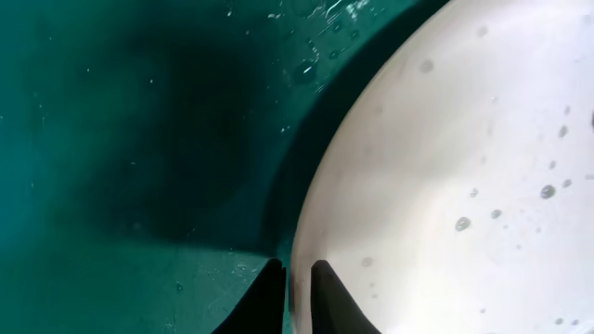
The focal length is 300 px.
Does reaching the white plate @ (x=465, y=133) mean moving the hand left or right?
right
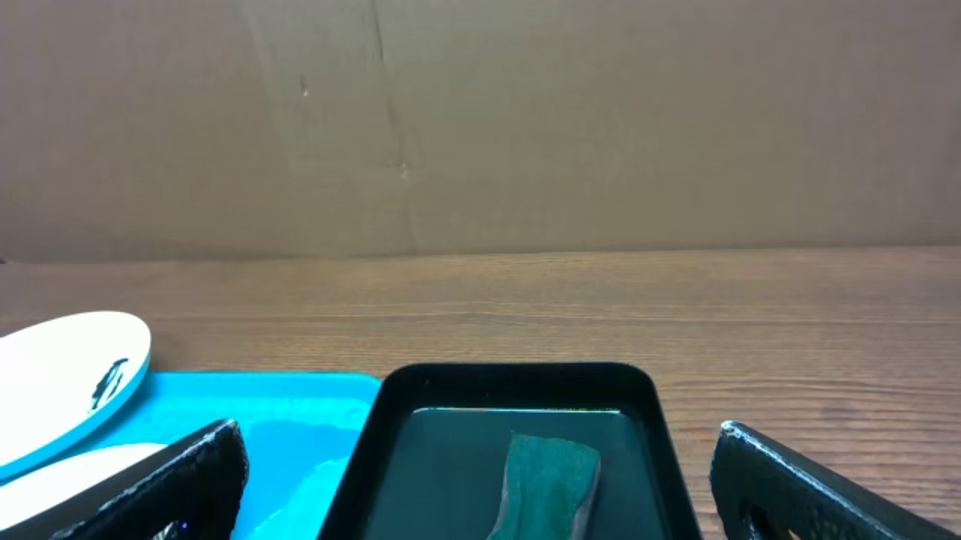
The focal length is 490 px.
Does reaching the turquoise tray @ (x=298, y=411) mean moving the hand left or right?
left
